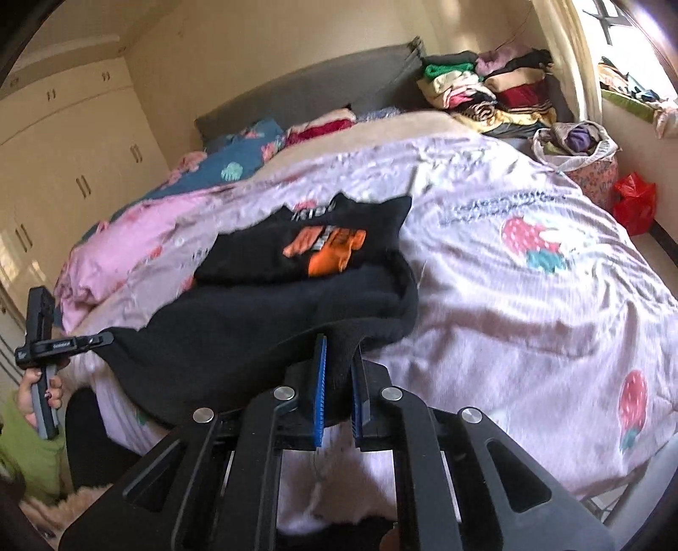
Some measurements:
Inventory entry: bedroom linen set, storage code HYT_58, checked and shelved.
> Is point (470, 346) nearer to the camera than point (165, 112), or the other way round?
Point (470, 346)
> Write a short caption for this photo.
A dark garment is handled with grippers on a bed.
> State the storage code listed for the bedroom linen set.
The storage code is HYT_58.
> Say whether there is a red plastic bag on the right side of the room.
Yes, there is.
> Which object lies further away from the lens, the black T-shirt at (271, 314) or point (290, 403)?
The black T-shirt at (271, 314)
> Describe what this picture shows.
Two grippers, one in front and one held by a hand at the left, hold a black garment with an orange print over a bed with a pale, strawberry-patterned cover, with stacked clothes in the background.
